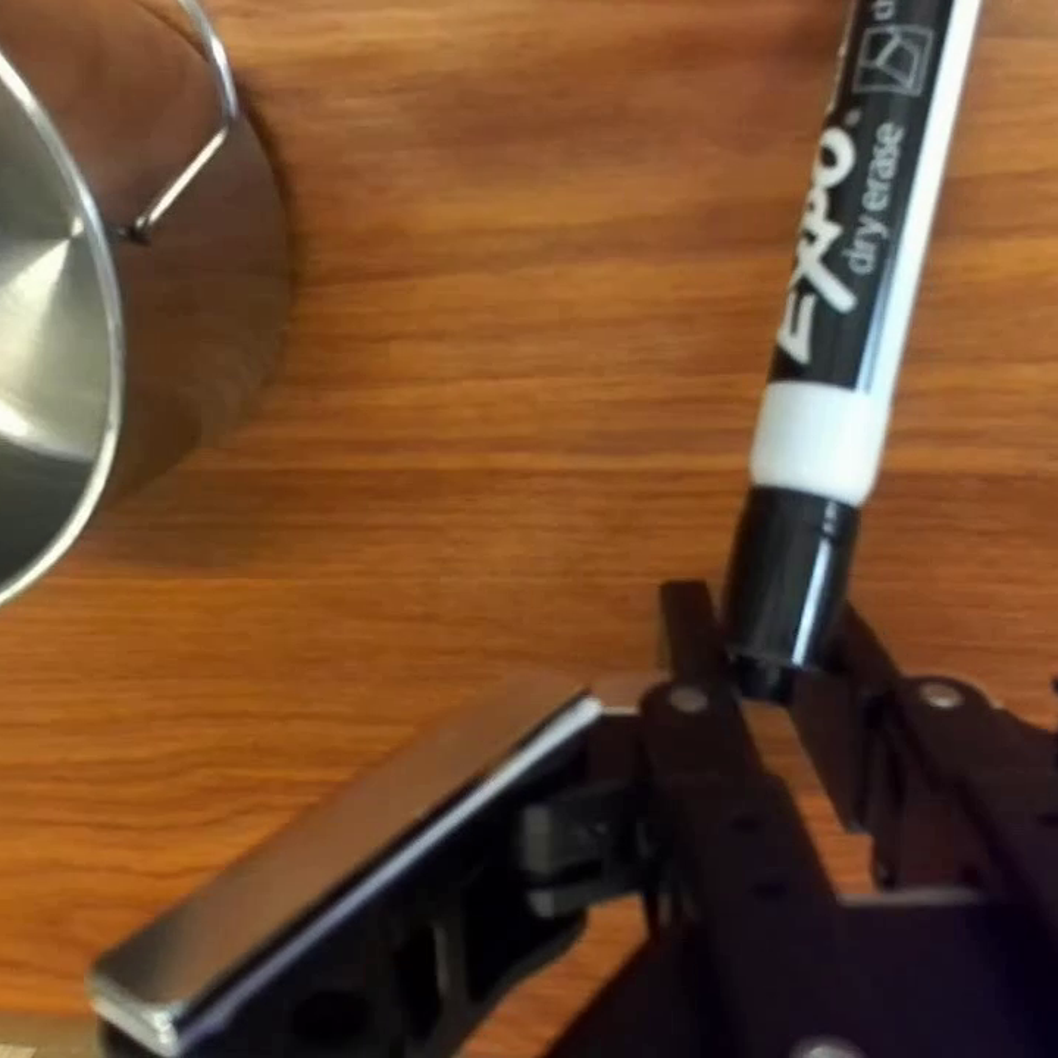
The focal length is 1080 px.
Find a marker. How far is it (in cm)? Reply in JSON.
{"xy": [880, 156], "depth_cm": 14.6}
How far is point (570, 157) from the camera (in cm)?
18.9
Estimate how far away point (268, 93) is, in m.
0.191
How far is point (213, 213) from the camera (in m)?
0.160
